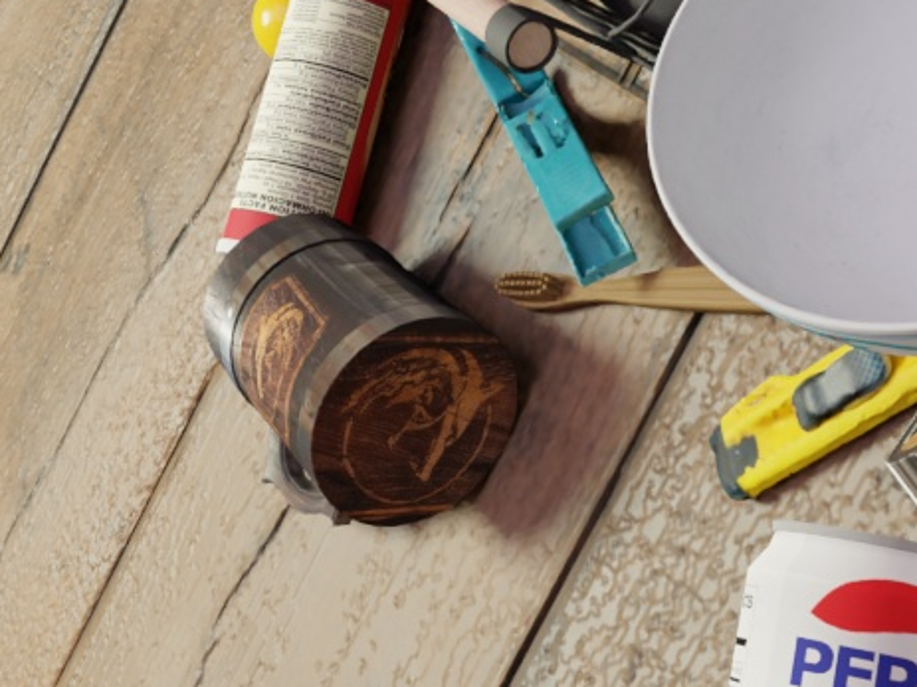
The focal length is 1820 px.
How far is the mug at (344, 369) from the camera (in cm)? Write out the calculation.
Edge pixels: (213, 272), (482, 484)
Real size ≈ 12.7 cm
Size in the image = √((482 - 213)² + (484 - 272)²) = 342 px
Distance = focal length · real size / size in the image = 1820 · 12.7 / 342 = 67.6 cm
